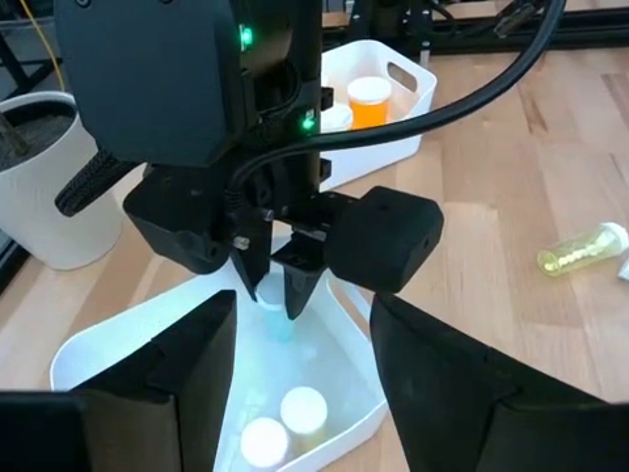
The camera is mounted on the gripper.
Query: Which of the yellow-green bottle at pixel x=599, y=244 or the round white cap at pixel x=265, y=439 would come nearer the other if slid leftward in the camera's view?
Result: the yellow-green bottle
Query: Panning a tight window horizontally from the yellow-green bottle at pixel x=599, y=244 toward the round white cap at pixel x=265, y=439: is that a pan to the left or right?
Result: left
Query: Measuring distance in pixels from the image's bottom edge, which of the yellow-green bottle at pixel x=599, y=244 or the round white cap at pixel x=265, y=439 is farther?
Result: the yellow-green bottle
Query: Which side of the photo, bottom or top, should a crop start from so that the round white cap at pixel x=265, y=439 disappears before the yellow-green bottle at pixel x=599, y=244?
Result: bottom
